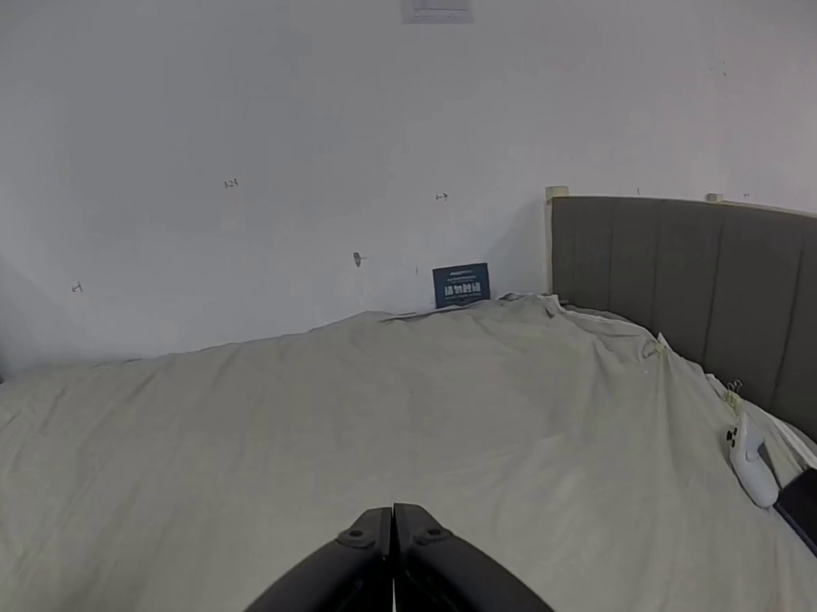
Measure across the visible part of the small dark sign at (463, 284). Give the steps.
Physical size: about 17.2 cm
Endpoints: (435, 288), (488, 282)
Size in the image = sqrt((488 - 435)^2 + (288 - 282)^2) = 53 px
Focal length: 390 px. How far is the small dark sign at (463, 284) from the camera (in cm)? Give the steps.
Depth = focal length * physical size / size in the image = 390 * 17.2 / 53 = 126.6 cm
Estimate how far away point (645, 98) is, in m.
1.046
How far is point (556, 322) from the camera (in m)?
0.822
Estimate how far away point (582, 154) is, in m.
1.099
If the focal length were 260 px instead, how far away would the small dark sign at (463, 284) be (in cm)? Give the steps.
Depth = focal length * physical size / size in the image = 260 * 17.2 / 53 = 84.4 cm
